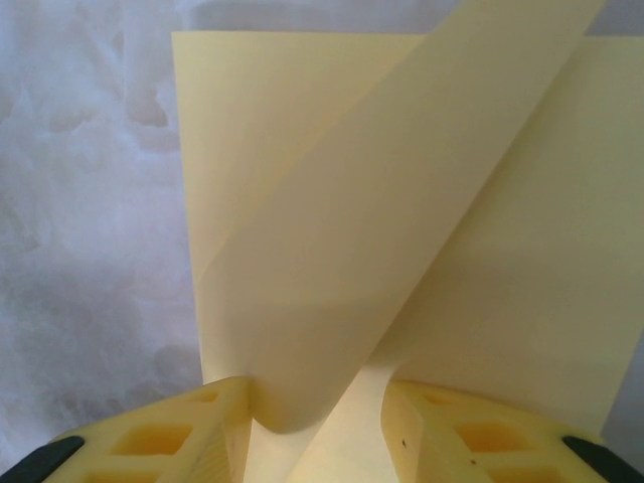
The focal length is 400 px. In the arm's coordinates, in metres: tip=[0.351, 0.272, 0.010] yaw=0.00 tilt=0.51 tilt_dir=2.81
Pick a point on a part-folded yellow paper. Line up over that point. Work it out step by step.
Part-folded yellow paper: at (340, 151)
Going straight down, the gripper lands at: (328, 390)
Offset right in the image ≈ 0.002 m
Offset up in the image ≈ 0.056 m
Image right, in the arm's axes = (cos(yaw), sin(yaw)) = (cos(0.00), sin(0.00)) = (1.000, 0.000)
Image up, in the arm's axes = (-sin(yaw), cos(yaw)) = (0.000, 1.000)
Move = offset right × image right + offset up × image up = 0.002 × (1.000, 0.000) + 0.056 × (0.000, 1.000) = (0.002, 0.056) m
Goal = tip + move = (0.351, 0.272) + (0.002, 0.056) = (0.353, 0.328) m
Distance to move = √(0.002² + 0.056²) = 0.056 m
Lined up before moving (within 0.02 m)? 0.056 ≥ 0.02, so no
